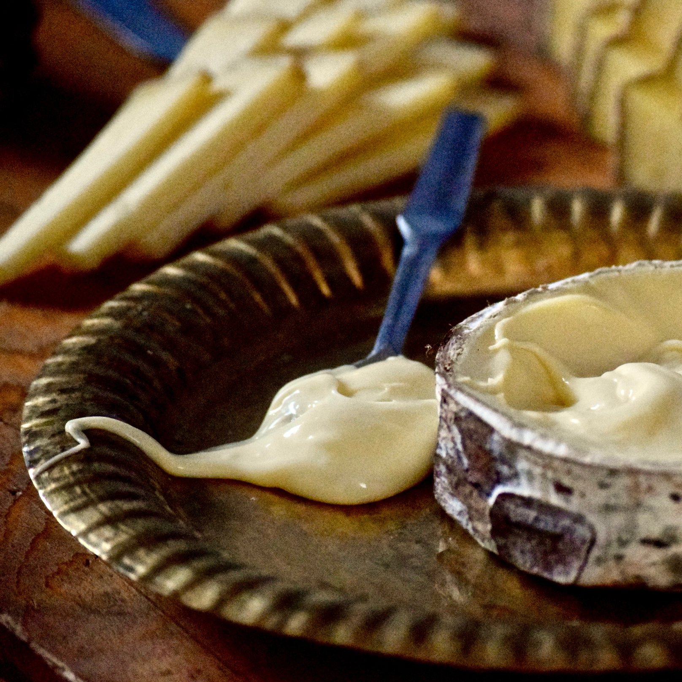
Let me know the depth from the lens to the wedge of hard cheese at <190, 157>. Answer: Around 46.2 cm
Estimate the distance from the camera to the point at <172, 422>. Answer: Around 37.3 cm
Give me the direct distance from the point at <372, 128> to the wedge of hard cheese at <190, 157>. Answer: Around 6.8 cm
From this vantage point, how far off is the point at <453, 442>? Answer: Around 32.8 cm
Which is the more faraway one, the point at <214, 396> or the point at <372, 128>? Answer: The point at <372, 128>
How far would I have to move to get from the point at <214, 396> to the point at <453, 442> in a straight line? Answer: Around 7.8 cm
